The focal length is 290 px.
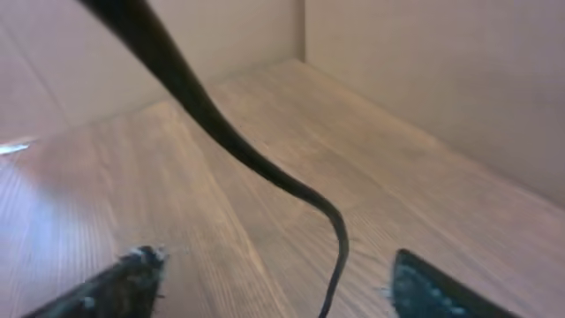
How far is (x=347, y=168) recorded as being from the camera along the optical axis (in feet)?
1.57

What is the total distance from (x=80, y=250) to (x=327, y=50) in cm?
64.2

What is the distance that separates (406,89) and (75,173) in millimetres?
649

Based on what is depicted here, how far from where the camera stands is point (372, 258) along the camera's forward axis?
1.158 ft

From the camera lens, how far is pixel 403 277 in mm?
87

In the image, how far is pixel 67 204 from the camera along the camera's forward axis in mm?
480

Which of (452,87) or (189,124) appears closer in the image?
(452,87)

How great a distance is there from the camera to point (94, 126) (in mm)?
670

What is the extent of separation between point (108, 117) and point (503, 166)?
80.9 centimetres

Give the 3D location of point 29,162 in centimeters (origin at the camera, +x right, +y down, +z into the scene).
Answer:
(-51.8, 0.9, 58.6)

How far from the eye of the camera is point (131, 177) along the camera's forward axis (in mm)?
516

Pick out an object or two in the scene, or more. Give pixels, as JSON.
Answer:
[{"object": "lifted cable", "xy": [221, 132]}]

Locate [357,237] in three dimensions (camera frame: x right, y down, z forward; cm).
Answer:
(10.2, 10.5, 37.8)

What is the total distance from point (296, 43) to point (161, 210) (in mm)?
621

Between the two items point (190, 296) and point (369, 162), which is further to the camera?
point (369, 162)

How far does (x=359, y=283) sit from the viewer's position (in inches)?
13.03

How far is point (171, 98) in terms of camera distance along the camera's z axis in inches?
28.98

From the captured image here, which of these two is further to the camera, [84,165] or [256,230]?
[84,165]
